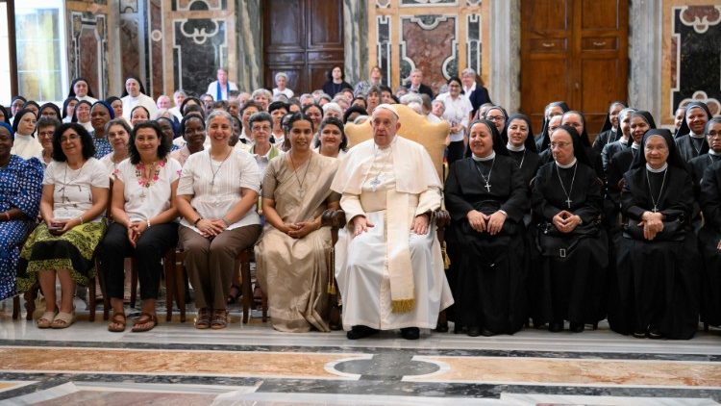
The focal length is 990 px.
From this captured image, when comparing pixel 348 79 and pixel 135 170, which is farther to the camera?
pixel 348 79

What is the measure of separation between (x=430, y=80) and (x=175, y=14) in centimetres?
371

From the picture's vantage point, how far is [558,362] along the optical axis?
4.91 meters

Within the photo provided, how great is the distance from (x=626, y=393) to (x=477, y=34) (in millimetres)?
9654

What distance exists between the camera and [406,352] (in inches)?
203

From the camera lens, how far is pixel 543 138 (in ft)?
23.0

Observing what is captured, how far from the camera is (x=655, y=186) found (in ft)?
18.9

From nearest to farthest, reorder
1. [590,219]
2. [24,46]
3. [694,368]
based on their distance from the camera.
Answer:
[694,368], [590,219], [24,46]

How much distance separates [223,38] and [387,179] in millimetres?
8554

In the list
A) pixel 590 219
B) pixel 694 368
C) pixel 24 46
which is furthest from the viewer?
pixel 24 46

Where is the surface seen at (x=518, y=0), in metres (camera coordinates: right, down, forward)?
(2.17, -2.78, 13.62)

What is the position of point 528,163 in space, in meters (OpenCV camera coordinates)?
(1.06, -0.25, 6.25)

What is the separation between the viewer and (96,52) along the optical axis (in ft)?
44.4

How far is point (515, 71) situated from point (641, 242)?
327 inches

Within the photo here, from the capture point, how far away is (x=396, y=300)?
5.43 meters

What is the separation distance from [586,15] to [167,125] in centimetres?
837

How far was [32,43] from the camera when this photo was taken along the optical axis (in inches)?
501

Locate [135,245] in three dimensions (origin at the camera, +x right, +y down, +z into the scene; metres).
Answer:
(-1.34, 0.25, 5.88)

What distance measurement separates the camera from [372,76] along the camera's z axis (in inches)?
495

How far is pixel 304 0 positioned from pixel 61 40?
3.51 meters

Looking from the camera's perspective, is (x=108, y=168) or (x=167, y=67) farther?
(x=167, y=67)

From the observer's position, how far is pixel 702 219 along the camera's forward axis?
19.4 feet
